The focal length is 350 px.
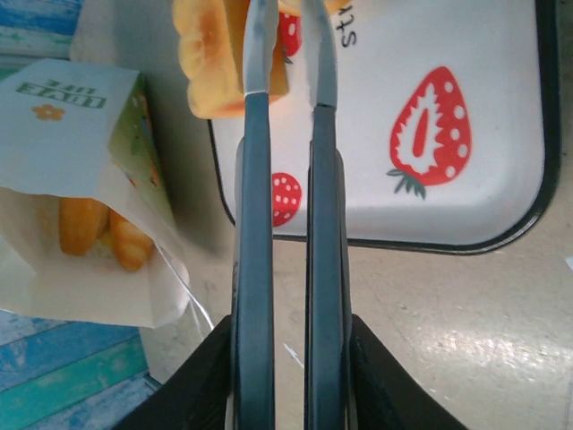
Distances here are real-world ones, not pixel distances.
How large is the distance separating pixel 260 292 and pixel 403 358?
0.637 ft

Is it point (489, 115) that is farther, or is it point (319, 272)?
point (489, 115)

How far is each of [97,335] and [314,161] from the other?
824 millimetres

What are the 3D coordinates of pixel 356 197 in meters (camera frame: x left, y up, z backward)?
(-0.046, 0.010, -0.233)

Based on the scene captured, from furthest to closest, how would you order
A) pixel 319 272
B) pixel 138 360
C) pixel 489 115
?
pixel 138 360
pixel 489 115
pixel 319 272

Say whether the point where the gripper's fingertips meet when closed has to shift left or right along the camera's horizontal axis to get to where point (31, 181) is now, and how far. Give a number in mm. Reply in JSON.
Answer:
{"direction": "left", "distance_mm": 191}

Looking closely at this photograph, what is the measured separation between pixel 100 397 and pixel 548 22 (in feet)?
2.99

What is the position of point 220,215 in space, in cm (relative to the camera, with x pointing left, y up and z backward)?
(7.1, -0.3, -37.9)

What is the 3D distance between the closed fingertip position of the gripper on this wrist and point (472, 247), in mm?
113

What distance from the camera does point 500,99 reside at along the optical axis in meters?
0.16

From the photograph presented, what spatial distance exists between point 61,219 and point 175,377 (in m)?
0.40

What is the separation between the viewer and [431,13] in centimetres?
17.4

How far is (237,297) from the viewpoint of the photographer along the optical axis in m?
0.08

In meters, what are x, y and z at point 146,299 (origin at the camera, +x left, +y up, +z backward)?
(0.158, -0.097, -0.392)

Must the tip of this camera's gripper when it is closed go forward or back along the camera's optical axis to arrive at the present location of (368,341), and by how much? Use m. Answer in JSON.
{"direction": "back", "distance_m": 0.021}

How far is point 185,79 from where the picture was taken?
37.7cm

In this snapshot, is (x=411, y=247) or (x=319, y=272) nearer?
(x=319, y=272)

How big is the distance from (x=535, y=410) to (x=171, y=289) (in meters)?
0.34

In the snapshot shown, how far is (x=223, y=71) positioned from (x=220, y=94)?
0.02 metres

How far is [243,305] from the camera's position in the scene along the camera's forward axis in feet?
0.25

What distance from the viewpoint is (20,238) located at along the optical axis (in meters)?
0.34

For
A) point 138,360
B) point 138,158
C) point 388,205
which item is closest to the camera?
point 388,205

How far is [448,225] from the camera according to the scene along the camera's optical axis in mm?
188

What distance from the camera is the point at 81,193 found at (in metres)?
0.27

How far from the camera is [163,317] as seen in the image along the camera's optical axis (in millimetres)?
375

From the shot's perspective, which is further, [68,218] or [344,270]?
[68,218]

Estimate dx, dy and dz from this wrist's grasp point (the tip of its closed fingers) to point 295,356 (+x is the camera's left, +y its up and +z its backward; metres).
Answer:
(-0.006, -0.101, -0.231)
